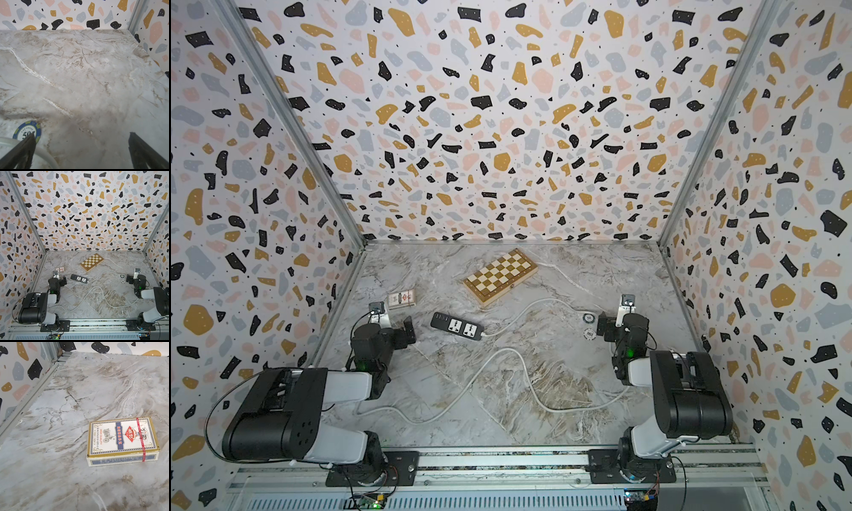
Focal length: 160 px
Between the point at x=90, y=500 and the point at x=2, y=426, which is nearer the lens?
1. the point at x=90, y=500 2. the point at x=2, y=426
1
Work out how far the playing-card box located at x=121, y=441 is from the camera's viewpoint.
1. 114 mm 2. 198 mm 3. 66 mm
2
How far does the camera sit from the point at x=53, y=423?
1. 152 mm 2. 275 mm 3. 497 mm
2
distance camera the point at x=81, y=504
1. 102 mm 2. 175 mm
2
